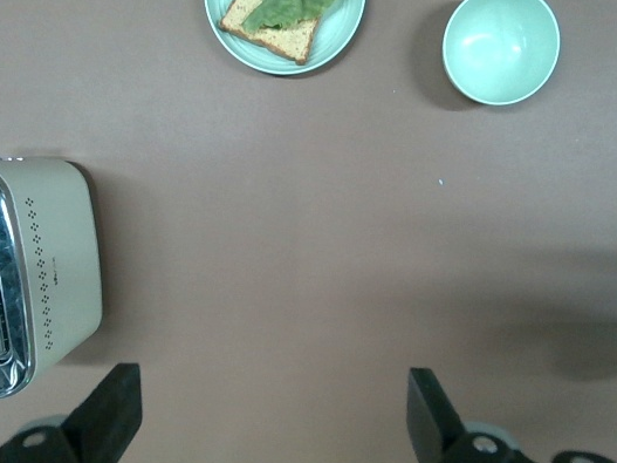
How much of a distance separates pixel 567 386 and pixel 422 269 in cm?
27.0

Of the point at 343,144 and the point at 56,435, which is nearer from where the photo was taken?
the point at 56,435

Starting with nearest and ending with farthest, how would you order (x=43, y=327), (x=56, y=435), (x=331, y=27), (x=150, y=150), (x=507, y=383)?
(x=56, y=435) → (x=43, y=327) → (x=331, y=27) → (x=150, y=150) → (x=507, y=383)

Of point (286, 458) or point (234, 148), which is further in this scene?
point (286, 458)

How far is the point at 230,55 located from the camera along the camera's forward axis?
1.906 ft

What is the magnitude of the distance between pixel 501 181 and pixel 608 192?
14.2cm

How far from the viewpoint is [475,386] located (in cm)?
64.7

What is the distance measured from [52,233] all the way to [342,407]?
17.59 inches

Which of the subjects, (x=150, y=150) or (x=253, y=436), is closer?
(x=150, y=150)

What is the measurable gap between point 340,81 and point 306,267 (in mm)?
251

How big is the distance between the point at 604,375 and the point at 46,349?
722 millimetres

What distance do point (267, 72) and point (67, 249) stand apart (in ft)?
1.06

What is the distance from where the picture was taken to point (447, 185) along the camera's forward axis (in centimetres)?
60.2

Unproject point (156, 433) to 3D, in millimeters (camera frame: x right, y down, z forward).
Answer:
(-225, 298, 671)

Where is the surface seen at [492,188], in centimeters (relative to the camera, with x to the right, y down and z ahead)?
(24.3, -5.8, 60.1)

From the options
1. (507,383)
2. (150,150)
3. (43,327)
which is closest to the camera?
(43,327)

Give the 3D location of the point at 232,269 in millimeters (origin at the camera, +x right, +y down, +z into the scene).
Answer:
(-105, 51, 627)

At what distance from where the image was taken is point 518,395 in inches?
25.52

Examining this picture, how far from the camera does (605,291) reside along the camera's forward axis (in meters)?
0.62

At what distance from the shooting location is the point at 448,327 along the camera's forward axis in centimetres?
63.4

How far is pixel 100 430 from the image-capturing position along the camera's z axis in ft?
0.41

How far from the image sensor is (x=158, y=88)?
58.9cm

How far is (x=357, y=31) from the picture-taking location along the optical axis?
0.57 metres
